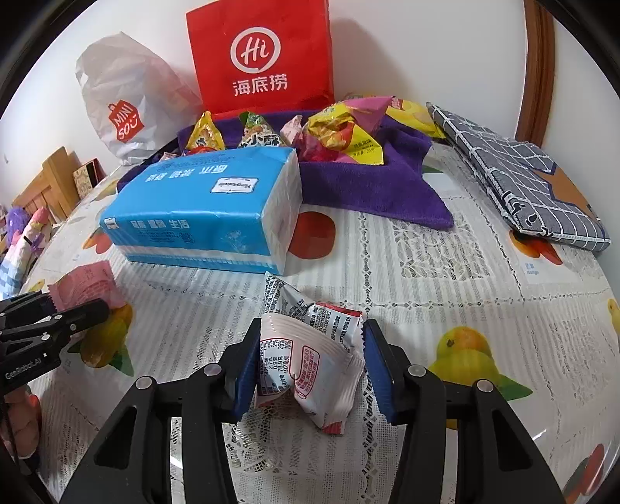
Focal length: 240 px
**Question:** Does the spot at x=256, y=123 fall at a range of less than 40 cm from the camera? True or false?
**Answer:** true

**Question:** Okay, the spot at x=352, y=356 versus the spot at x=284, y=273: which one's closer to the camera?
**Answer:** the spot at x=352, y=356

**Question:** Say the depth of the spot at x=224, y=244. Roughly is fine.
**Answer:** roughly 13 cm

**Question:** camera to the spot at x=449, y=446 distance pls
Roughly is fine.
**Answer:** roughly 8 cm

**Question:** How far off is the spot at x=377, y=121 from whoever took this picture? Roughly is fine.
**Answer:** roughly 19 cm

